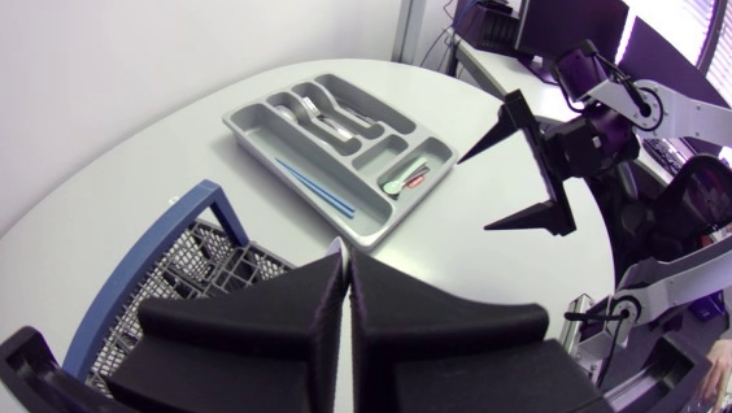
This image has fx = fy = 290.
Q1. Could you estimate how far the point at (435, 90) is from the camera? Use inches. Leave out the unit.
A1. 29.9

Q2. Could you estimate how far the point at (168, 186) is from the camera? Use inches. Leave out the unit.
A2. 16.9

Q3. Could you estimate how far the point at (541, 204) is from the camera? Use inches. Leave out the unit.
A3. 10.7

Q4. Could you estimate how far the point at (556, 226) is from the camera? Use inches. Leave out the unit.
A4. 10.4

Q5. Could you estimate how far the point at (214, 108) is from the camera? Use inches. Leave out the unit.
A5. 22.9

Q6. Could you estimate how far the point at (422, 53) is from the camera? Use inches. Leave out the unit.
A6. 50.2

